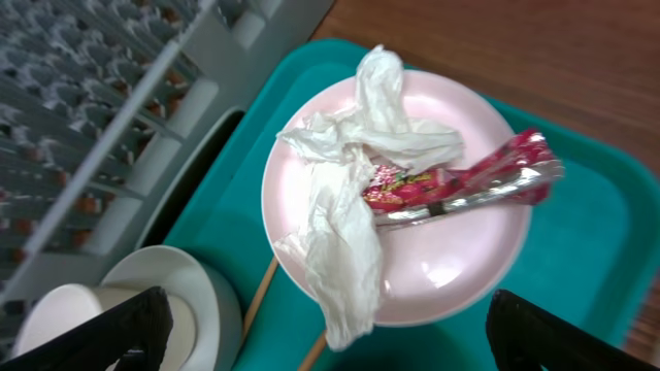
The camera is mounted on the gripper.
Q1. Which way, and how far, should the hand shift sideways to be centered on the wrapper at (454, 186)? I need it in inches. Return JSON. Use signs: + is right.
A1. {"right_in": 3.1}

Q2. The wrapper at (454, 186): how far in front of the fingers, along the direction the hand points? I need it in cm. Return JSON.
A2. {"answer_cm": 11.5}

